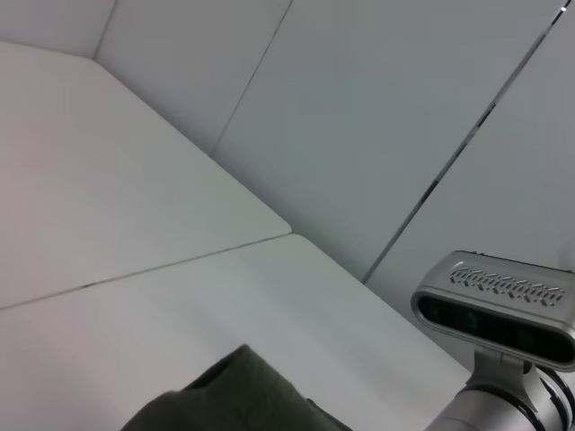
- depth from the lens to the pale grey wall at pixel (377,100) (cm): 93
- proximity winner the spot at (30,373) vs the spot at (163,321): spot at (30,373)
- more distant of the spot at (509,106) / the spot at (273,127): spot at (273,127)
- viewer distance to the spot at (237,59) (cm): 105
